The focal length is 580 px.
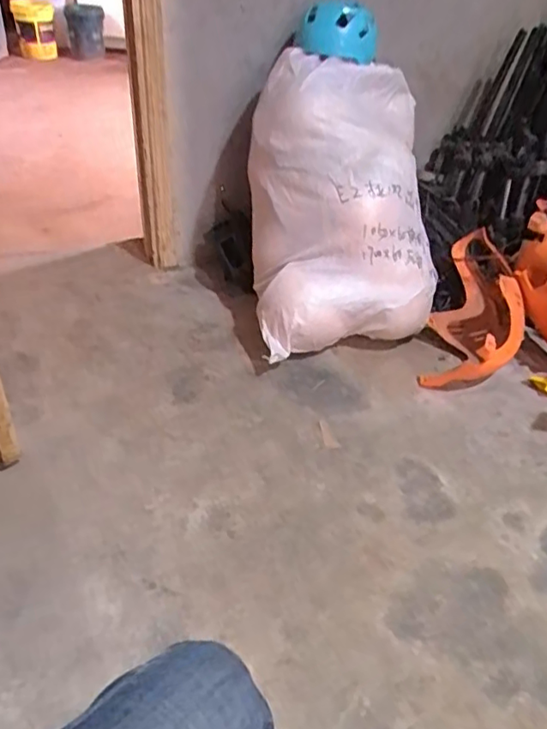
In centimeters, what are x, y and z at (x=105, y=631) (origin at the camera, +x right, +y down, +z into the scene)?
(-26.6, 42.4, 92.6)

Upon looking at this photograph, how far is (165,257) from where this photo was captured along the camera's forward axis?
233.2 cm

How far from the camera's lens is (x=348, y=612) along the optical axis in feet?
3.20

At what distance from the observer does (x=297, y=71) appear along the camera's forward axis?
156.7cm

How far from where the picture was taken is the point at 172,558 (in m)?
1.03

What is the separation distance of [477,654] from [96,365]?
44.01 inches

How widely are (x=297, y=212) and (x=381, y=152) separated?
0.846 ft

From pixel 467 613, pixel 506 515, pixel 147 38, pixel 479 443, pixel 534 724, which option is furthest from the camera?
pixel 147 38

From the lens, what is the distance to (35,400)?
140.3 centimetres

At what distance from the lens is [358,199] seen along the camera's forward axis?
1.47 metres

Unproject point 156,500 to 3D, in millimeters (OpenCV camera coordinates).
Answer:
(-223, 259, 1112)

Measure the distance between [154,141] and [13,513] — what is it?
1557 millimetres

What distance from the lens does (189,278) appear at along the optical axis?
6.968ft

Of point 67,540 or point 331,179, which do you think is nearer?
point 67,540

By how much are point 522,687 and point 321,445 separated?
58.5 cm

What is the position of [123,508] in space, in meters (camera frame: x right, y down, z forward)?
(-0.290, 0.277, 1.123)

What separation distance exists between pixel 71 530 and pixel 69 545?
0.03 m

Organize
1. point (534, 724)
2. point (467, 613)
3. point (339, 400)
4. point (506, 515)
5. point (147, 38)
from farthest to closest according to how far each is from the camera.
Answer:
point (147, 38)
point (339, 400)
point (506, 515)
point (467, 613)
point (534, 724)

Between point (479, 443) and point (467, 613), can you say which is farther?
point (479, 443)

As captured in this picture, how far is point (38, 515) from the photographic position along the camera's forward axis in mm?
1125

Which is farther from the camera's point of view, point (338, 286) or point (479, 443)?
point (338, 286)

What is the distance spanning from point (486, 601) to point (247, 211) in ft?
4.84

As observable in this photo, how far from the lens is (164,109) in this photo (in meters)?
1.91
